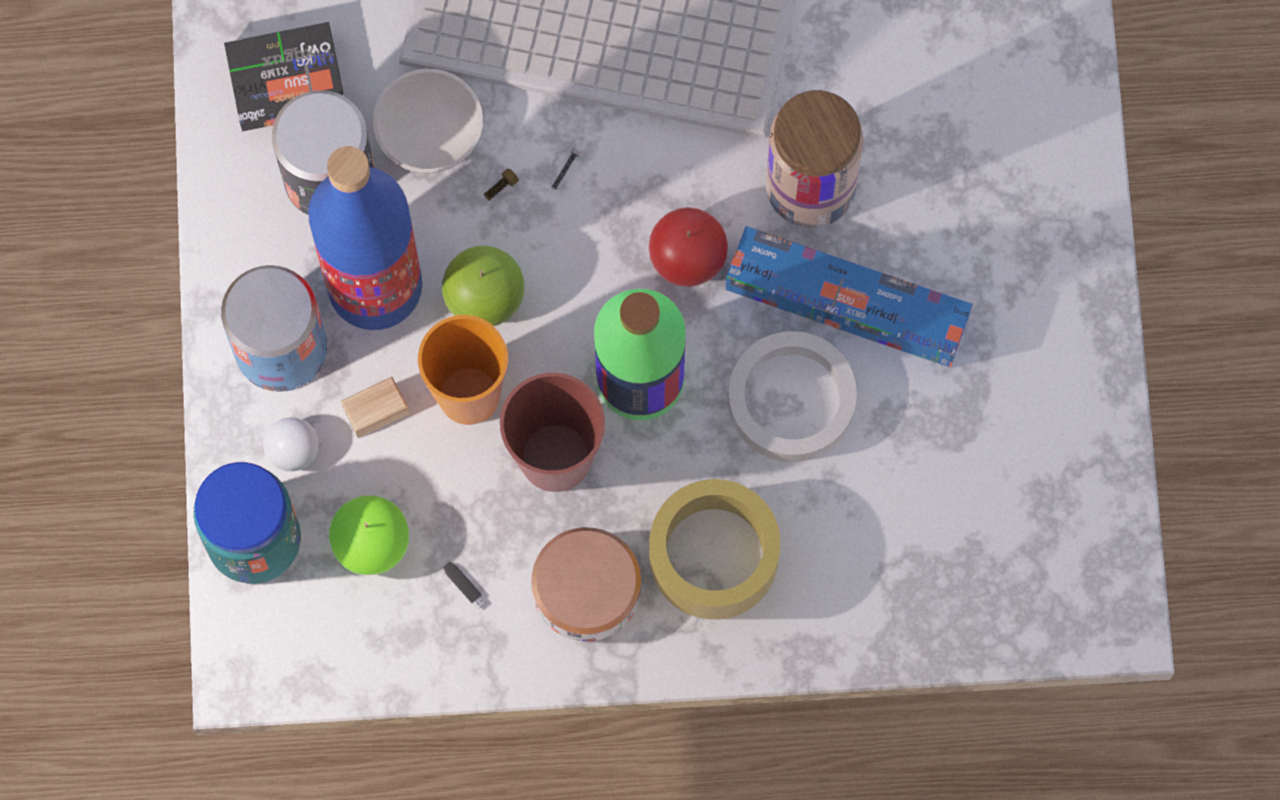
Compare the depth of the surface at x=177, y=389 and the bolt seen at x=565, y=168; which is closer to the camera?
The closer one is the bolt seen at x=565, y=168.
Quick sanity check: the ball seen at x=290, y=444 more than 4.3 ft out from the camera? Return a boolean.
True
Camera-to-block seen at x=375, y=407 range, in feet? No need to be exact.
Around 11 ft.
Can you tell how far the surface at x=567, y=90 is from the camera, in feet? No need to be exact.
Around 11 ft.
Distance of the surface at x=323, y=557 from the lens, in feet? No need to be exact.
Somewhere near 10 ft.
How far away does the surface at x=398, y=221 sit from the point where this was shot, in feet? No need to be exact.
Roughly 10 ft.
